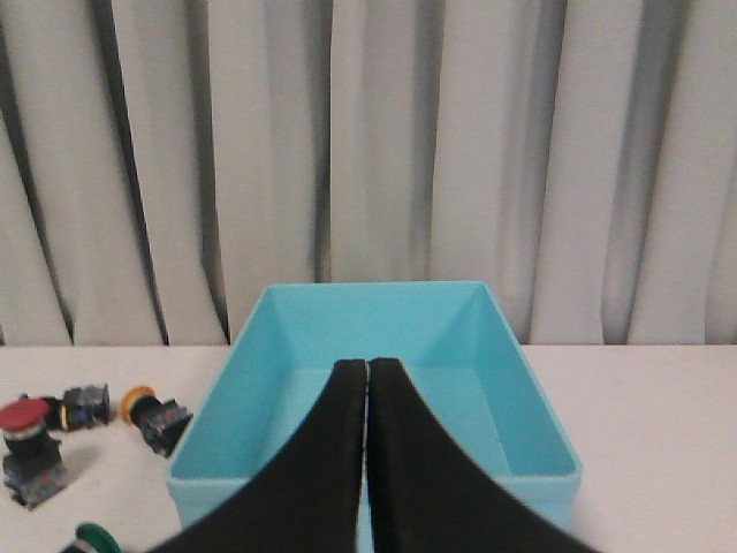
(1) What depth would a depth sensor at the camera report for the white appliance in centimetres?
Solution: No white appliance in view, so I can't say.
(2) Give the pixel coordinates of the box.
Solution: x=232, y=398
(3) Do you see a tipped yellow button anywhere?
Solution: yes
(4) Say the depth of pixel x=562, y=289. (in centimetres)
Solution: The depth is 65.1 centimeters.
